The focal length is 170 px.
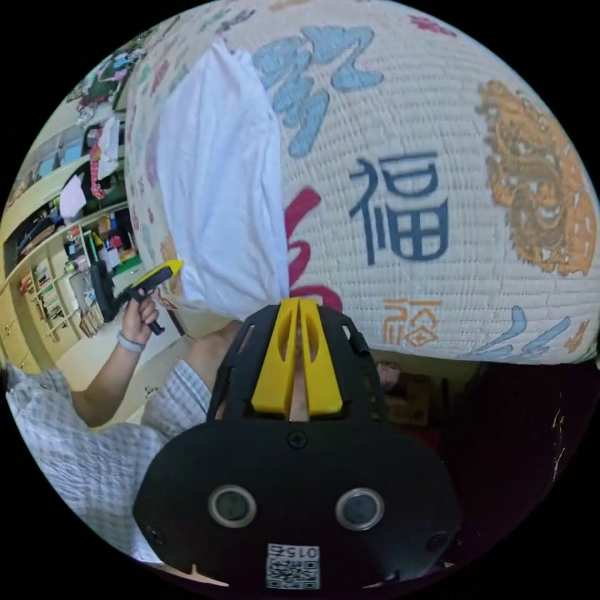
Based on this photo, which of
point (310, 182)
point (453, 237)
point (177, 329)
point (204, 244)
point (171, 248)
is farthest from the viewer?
point (177, 329)

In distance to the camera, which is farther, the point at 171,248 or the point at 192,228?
the point at 171,248

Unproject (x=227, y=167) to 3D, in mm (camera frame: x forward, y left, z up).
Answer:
(159, 87, 161)

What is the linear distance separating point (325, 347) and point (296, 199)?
136mm

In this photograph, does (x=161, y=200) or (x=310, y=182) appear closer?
(x=310, y=182)

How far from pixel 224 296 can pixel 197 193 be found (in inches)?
6.71

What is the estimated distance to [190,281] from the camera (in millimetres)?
311

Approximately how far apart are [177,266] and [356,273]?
0.354m

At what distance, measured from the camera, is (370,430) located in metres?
0.045

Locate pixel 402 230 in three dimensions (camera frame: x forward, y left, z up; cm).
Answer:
(11.4, -7.7, 5.7)

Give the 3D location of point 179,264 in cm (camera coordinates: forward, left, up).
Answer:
(31.3, 25.8, 8.5)

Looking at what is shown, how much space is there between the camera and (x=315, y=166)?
121mm

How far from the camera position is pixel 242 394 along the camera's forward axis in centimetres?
6.1

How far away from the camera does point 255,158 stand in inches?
5.37

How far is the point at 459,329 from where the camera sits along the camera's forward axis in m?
0.122

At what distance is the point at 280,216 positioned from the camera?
0.161 metres

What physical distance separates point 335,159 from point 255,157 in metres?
0.084

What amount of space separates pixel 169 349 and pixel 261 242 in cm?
292.7

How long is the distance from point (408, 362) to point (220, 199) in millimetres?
939

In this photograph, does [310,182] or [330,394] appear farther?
[310,182]

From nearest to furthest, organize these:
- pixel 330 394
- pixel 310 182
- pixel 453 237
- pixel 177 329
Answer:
1. pixel 330 394
2. pixel 453 237
3. pixel 310 182
4. pixel 177 329

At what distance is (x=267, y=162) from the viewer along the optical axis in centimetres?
13.6
